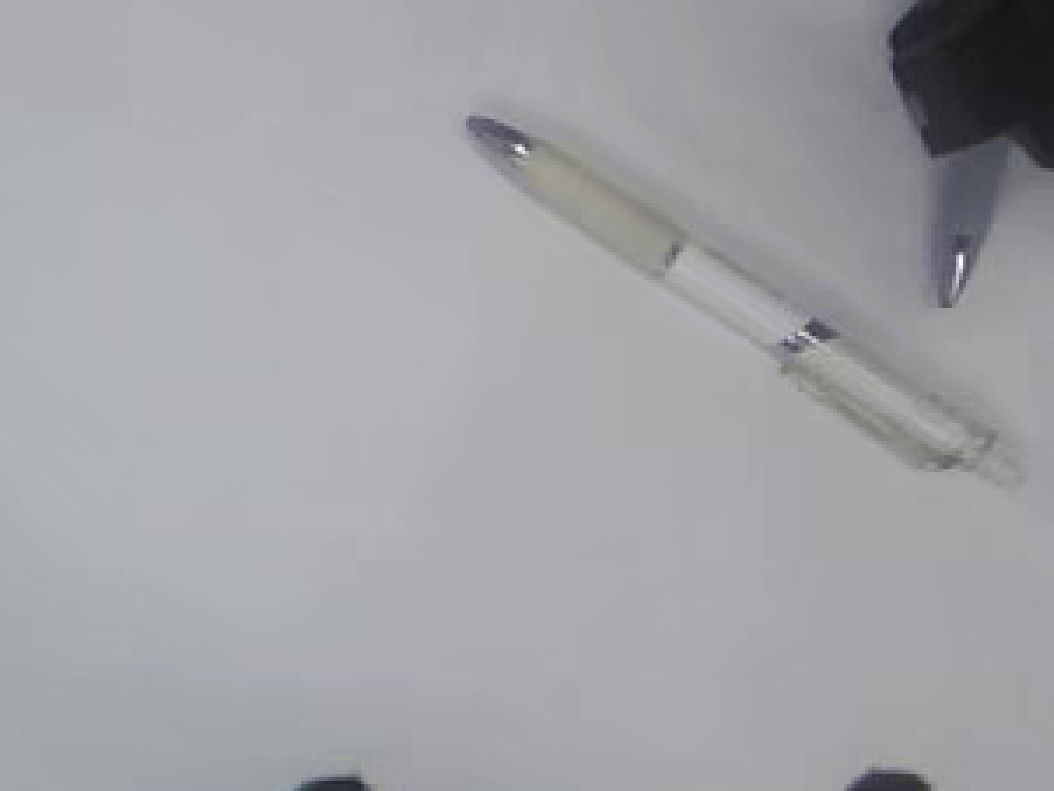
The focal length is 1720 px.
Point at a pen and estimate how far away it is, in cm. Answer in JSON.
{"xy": [828, 365], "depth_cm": 38.1}
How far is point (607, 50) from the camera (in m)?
0.390
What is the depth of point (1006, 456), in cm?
39.5
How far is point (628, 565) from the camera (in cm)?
37.9
